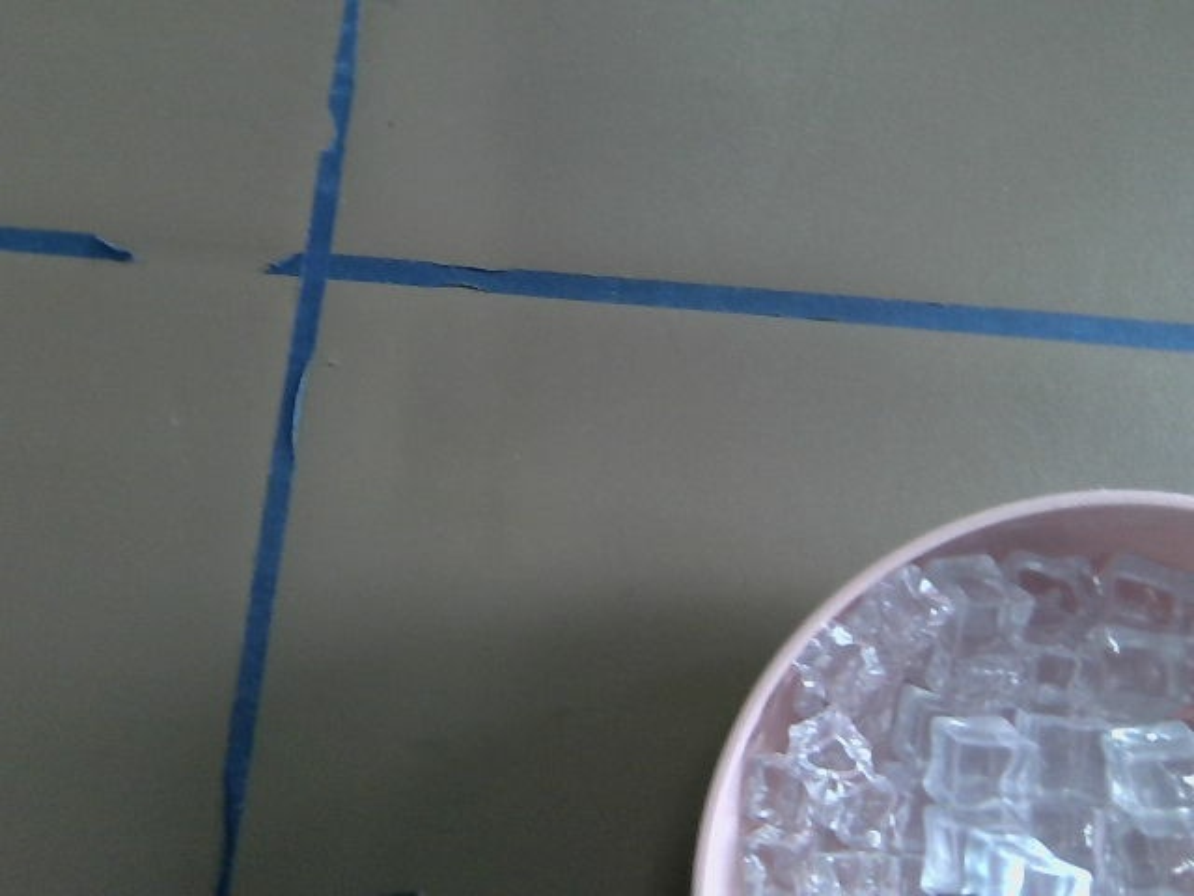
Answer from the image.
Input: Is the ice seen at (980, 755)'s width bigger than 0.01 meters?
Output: Yep
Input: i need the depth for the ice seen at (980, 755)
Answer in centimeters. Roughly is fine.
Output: 24 centimeters
